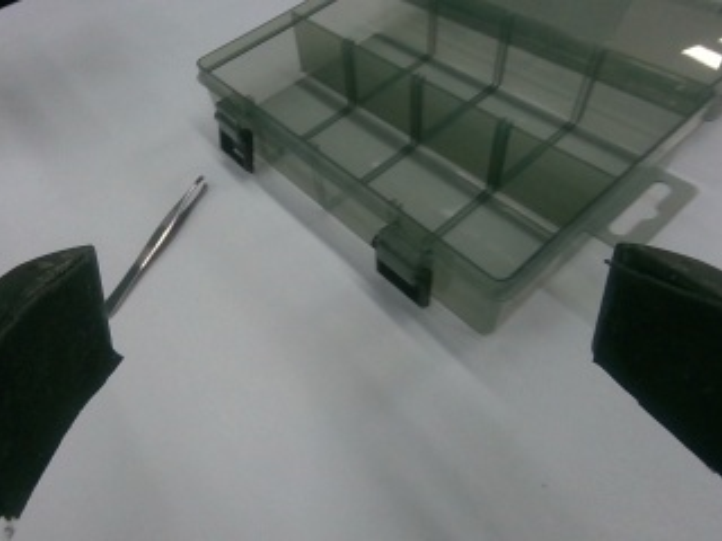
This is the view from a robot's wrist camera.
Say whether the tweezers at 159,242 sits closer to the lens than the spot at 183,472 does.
Nope
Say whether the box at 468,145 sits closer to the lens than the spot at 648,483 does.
Nope
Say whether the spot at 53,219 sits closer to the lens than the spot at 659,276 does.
Nope
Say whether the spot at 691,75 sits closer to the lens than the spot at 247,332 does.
Nope
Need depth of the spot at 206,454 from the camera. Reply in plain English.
The depth is 17.5 centimetres.
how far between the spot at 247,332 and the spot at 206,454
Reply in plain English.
Best guess: 5.0 centimetres.
